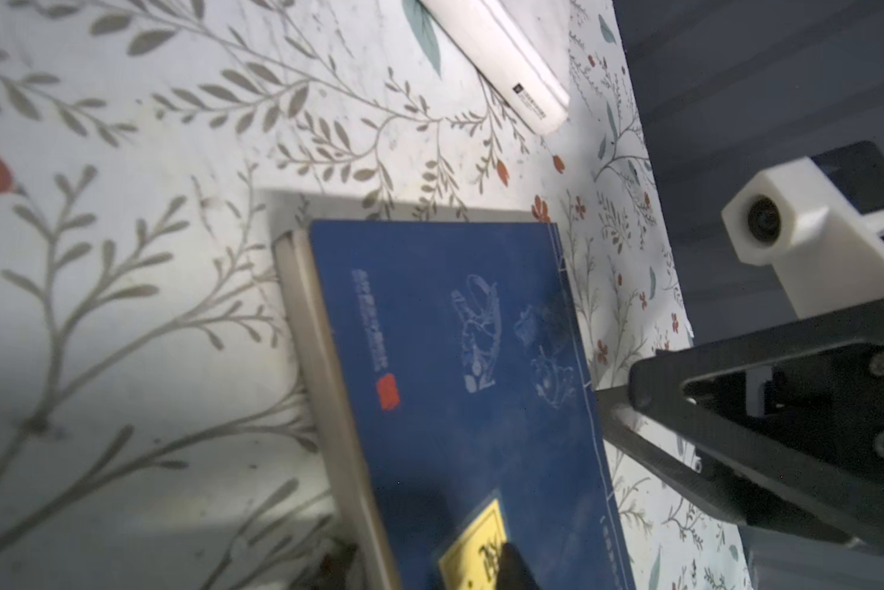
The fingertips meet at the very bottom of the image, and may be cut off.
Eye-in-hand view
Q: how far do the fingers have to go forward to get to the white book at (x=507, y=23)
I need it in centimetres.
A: The approach-axis offset between the TCP and the white book at (x=507, y=23) is 13 cm.
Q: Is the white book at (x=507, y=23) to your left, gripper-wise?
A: no
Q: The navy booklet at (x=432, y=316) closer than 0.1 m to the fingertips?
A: yes
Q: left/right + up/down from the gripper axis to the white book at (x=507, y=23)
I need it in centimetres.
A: Aligning the claw with the white book at (x=507, y=23) in the gripper's frame takes 3 cm right and 12 cm up.
